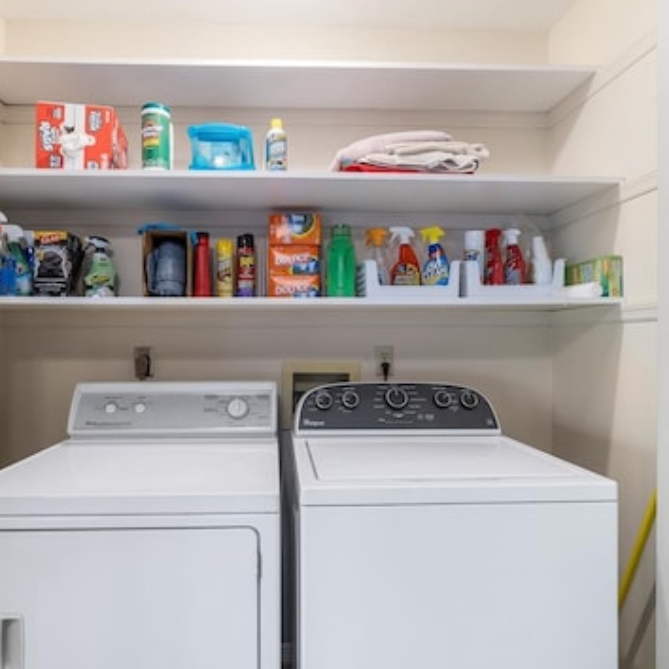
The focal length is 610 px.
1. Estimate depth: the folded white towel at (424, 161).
It's 159 centimetres away.
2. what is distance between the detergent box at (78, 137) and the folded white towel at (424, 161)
I get 90 centimetres.
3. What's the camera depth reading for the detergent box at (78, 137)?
The camera is 158 centimetres from the detergent box at (78, 137).
